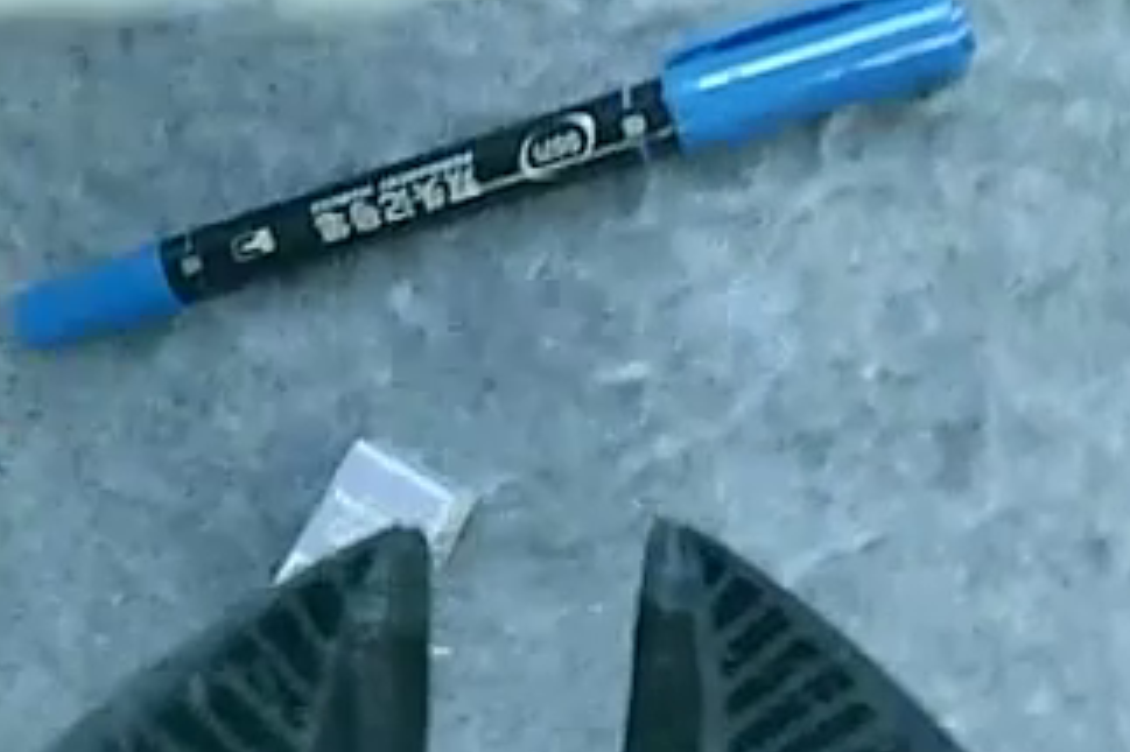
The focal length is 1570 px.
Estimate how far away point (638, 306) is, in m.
0.22
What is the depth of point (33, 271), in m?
0.24
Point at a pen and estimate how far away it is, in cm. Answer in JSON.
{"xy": [897, 43], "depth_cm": 21.0}
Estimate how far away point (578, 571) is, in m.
0.22
